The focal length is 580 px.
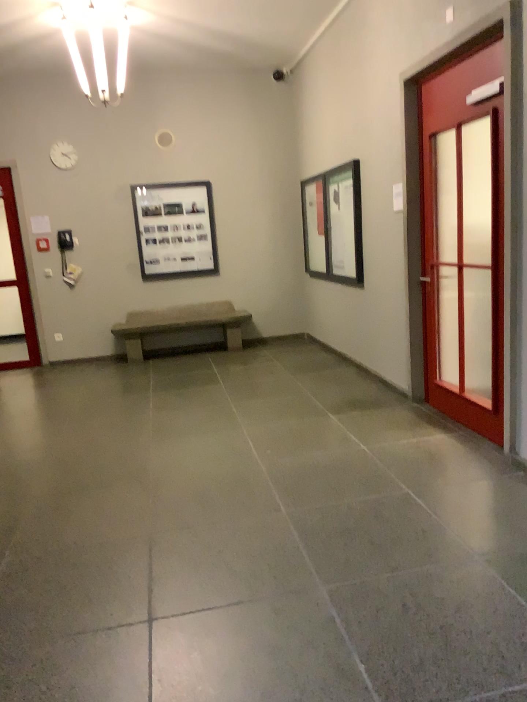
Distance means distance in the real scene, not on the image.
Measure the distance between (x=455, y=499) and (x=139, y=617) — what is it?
1608 millimetres

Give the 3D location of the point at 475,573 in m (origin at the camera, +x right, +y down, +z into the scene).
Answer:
(0.85, 0.92, 2.32)

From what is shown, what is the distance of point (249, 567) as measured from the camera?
2488 millimetres

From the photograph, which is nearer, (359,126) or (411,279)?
(411,279)

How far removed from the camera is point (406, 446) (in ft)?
11.8

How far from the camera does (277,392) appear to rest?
498cm

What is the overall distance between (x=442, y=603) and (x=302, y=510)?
3.01 ft

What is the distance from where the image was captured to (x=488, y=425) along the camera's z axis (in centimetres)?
353

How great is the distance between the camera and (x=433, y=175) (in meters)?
4.26

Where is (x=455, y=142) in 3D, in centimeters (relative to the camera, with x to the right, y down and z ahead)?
(127, -132, 383)

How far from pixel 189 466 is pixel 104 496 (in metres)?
0.56

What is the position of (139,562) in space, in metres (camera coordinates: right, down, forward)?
(-0.54, 0.98, 2.59)

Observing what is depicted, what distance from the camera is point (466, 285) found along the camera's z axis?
3822 mm

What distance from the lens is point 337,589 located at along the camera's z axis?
2287 millimetres

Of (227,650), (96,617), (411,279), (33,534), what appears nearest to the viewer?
(227,650)

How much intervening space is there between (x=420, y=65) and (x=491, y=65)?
83 cm

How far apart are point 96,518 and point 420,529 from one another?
1.63 m

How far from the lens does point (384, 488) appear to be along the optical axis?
10.1ft

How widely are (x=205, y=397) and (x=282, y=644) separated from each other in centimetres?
307

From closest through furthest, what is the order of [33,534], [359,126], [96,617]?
[96,617], [33,534], [359,126]

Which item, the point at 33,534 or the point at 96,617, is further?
the point at 33,534

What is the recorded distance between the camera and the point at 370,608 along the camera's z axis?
2160mm

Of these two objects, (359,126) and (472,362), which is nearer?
(472,362)
